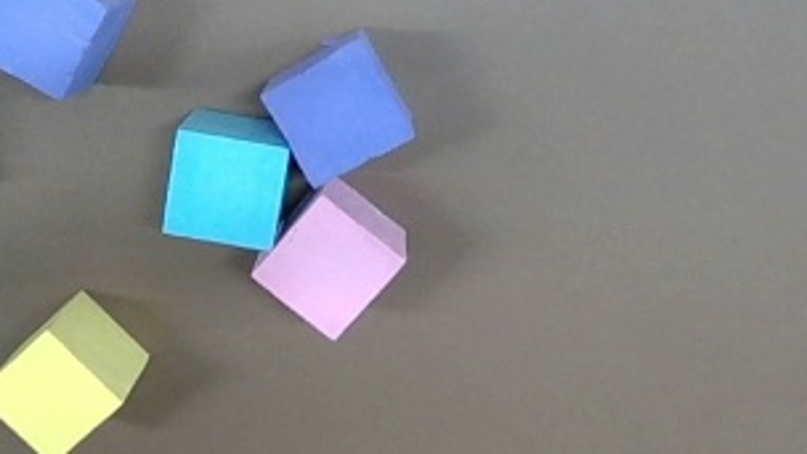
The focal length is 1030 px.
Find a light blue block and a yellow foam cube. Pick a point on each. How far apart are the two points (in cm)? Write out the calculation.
Light blue block: pixel (229, 171), depth ≈ 54.9 cm
Yellow foam cube: pixel (65, 383), depth ≈ 56.9 cm
Difference in the image plane ≈ 15.2 cm
Depth difference = 56.9 - 54.9 = 2.0 cm
Distance = √(difference in the image plane² + depth difference²) = √(15.2² + 2.0²) = 15.3 cm
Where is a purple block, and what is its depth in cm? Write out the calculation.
Position in the image: (335, 104)
Opposite edges: (285, 136), (390, 79)
Span in pixels = √((390 - 285)² + (136 - 79)²) = 119 px
Physical span ≈ 6.3 cm
Depth = focal length × physical span / span in pixels = 1030 × 6.3 / 119 = 54.5 cm
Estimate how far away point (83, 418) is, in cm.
57.2
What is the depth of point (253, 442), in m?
0.65
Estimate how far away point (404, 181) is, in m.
0.61
